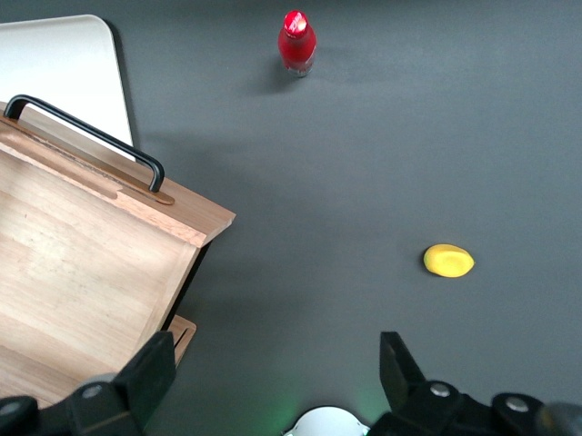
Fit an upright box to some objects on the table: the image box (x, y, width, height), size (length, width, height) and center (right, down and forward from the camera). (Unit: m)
1. red bottle: [278, 10, 38, 67], [0.048, 0.043, 0.185], [0.008, -0.229, 0.488] m
2. yellow lemon: [424, 244, 51, 34], [0.077, 0.050, 0.051], [0.273, 0.072, 0.611] m

